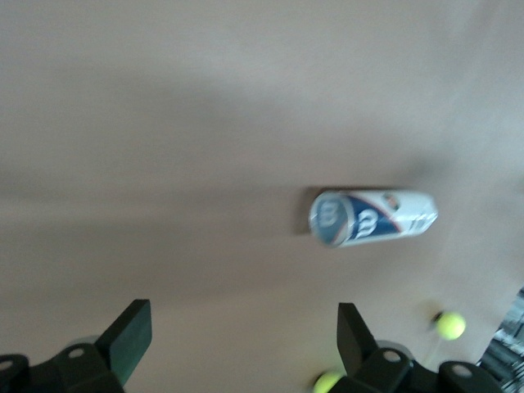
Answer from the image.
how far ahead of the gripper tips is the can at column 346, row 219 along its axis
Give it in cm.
Approx. 23.9 cm
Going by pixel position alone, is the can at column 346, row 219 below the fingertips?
No
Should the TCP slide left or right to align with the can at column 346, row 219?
Right
